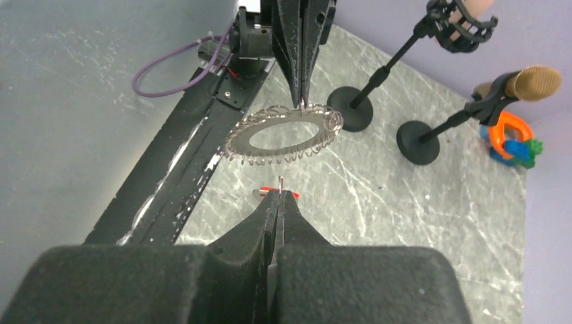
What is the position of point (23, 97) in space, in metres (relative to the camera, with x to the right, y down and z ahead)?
(-0.449, -0.106, 0.486)

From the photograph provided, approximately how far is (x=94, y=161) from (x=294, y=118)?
376 mm

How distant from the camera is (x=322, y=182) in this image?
589mm

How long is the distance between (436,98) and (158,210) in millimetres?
706

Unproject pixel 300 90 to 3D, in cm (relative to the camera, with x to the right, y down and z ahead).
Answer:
(0.9, -6.7, 28.1)

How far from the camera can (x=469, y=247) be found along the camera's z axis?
2.077 ft

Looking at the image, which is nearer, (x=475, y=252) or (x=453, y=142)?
(x=475, y=252)

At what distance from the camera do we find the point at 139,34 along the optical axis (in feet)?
1.913

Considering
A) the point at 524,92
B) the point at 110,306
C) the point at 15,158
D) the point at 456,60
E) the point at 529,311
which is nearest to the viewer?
the point at 110,306

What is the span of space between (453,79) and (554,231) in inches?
16.92

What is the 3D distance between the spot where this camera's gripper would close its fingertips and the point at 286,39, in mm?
169

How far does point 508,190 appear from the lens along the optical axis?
0.722 m

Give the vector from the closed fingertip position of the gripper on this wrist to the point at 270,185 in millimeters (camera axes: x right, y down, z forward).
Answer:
(-33, 28, 408)

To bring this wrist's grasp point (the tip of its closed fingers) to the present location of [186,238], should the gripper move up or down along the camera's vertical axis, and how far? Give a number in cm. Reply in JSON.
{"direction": "down", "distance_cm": 11.1}

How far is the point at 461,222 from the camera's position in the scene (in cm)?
65.0

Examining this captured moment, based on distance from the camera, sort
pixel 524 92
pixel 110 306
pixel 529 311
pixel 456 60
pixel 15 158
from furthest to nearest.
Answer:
pixel 456 60
pixel 529 311
pixel 15 158
pixel 524 92
pixel 110 306

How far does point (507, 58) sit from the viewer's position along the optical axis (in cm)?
69.5

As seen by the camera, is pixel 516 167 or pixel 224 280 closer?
pixel 224 280

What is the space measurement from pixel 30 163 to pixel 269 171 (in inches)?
15.17

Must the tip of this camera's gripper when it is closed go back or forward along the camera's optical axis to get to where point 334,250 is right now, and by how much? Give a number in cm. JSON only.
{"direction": "back", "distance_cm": 11.6}

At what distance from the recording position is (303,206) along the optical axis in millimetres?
561

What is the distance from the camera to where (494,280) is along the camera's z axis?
2.042ft

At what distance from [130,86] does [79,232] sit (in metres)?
0.269

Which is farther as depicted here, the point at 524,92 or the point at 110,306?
the point at 524,92

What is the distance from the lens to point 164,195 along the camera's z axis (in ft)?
1.626

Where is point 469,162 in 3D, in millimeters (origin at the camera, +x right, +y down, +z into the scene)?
(438, 4, 717)

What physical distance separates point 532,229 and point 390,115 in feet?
1.402
